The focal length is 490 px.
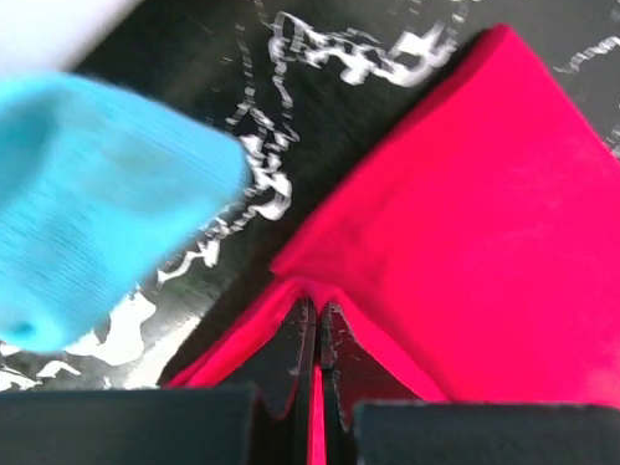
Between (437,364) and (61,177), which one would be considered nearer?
(61,177)

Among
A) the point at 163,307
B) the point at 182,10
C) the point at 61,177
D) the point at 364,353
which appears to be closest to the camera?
the point at 61,177

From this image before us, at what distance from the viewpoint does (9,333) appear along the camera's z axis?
7.5 cm

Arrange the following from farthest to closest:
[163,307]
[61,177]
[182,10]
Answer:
[163,307] → [182,10] → [61,177]

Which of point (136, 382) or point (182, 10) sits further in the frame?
point (136, 382)

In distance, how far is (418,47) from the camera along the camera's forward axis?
17.6 centimetres

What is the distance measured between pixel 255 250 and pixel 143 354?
6.0 cm

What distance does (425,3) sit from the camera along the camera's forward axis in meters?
0.17

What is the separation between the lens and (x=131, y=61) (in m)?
0.16

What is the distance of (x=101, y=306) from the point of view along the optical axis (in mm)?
74

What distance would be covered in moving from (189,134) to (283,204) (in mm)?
119

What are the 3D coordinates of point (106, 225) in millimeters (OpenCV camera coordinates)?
(-28, -1, 68)

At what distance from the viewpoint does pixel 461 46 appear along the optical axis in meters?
0.18

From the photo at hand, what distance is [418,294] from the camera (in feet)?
0.62

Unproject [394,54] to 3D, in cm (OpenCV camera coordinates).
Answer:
(3.0, -6.4, 17.6)

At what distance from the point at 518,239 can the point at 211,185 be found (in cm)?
16.0

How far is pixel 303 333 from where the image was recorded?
4.49 inches

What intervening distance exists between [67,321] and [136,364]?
124 millimetres

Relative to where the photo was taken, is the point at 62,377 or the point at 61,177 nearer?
the point at 61,177

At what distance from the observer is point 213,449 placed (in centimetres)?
4.0

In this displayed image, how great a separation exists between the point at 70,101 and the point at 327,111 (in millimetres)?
130

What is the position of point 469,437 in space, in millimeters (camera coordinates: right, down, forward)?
(12, 15, 35)
